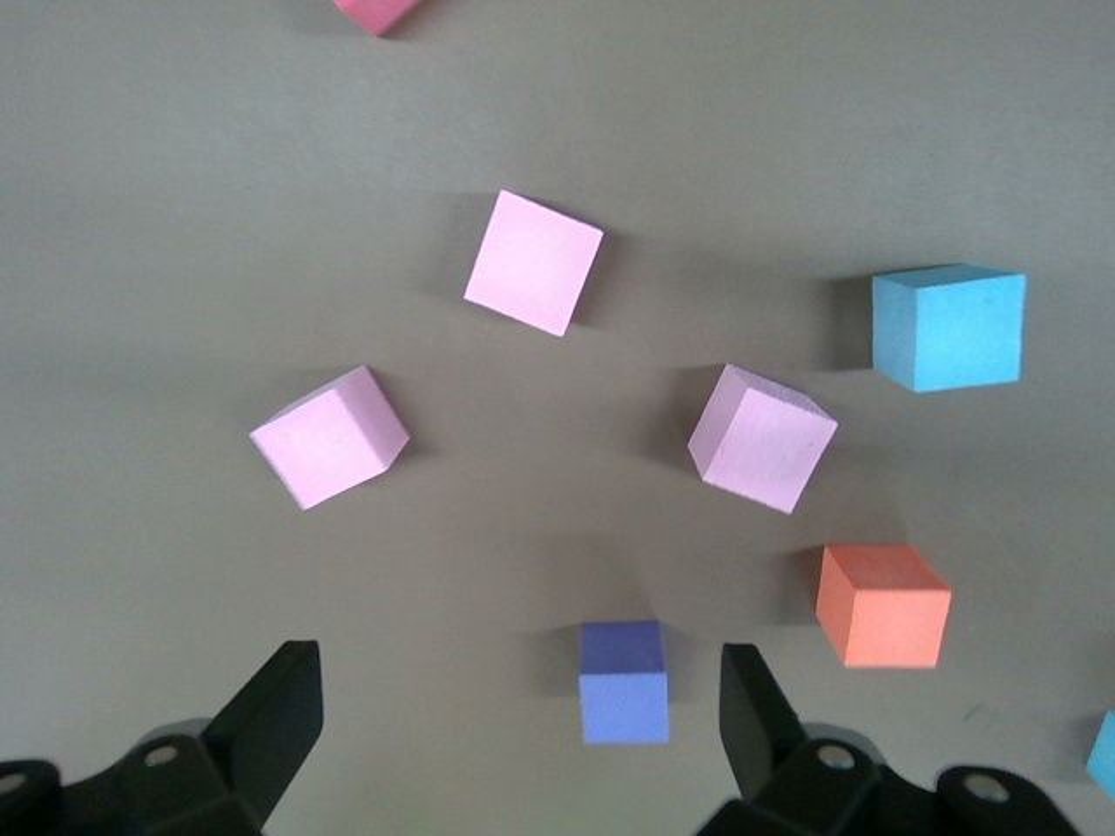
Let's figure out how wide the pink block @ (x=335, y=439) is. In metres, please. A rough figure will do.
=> About 0.08 m across.
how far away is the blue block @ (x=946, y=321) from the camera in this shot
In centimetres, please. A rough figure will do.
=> Depth: 37 cm.
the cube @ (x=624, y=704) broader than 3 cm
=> Yes
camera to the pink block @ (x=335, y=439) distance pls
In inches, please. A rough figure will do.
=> The depth is 16 in.
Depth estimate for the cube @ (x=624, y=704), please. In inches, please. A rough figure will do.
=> Maybe 18 in.
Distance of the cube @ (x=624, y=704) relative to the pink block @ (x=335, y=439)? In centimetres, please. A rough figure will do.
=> Around 26 cm.
